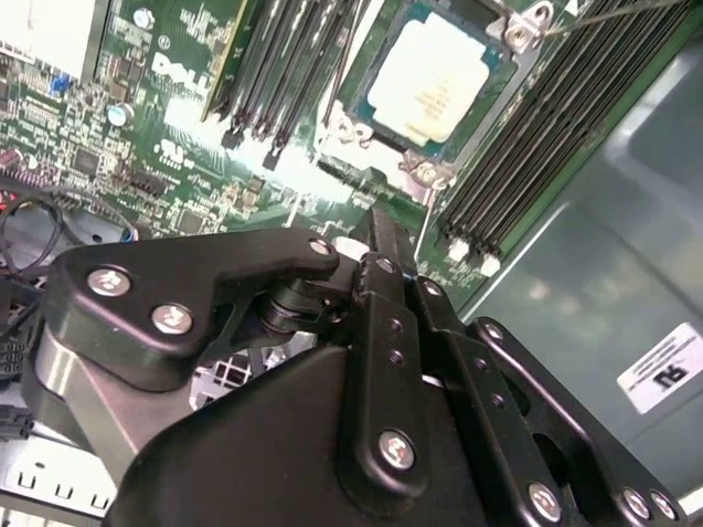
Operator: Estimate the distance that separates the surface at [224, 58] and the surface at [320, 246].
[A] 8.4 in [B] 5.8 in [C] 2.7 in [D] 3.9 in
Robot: [D]
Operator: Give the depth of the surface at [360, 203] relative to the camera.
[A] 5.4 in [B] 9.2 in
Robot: [B]
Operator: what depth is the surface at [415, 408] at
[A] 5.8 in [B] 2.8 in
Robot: [B]
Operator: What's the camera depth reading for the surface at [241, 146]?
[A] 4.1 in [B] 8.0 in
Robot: [B]
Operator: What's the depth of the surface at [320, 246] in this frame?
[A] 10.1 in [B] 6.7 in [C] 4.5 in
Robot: [C]
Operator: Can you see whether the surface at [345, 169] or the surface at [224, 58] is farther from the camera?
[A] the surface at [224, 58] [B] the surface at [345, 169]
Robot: [B]
